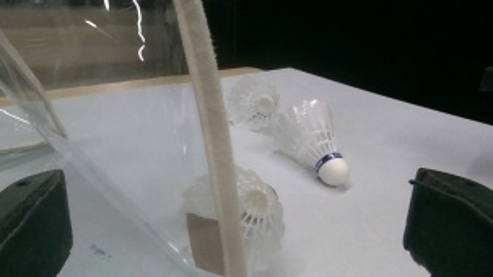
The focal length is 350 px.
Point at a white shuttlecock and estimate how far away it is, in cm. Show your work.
Location: (301, 127)
Endpoints: (286, 156), (334, 139)
Size in the image = √((334 − 286)² + (156 − 139)²) = 51 px
True size ≈ 4.6 cm
Distance = focal length × true size ÷ size in the image = 350 × 4.6 ÷ 51 = 31.6 cm
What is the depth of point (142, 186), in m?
0.28
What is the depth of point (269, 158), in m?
0.35
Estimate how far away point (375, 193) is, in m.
0.31
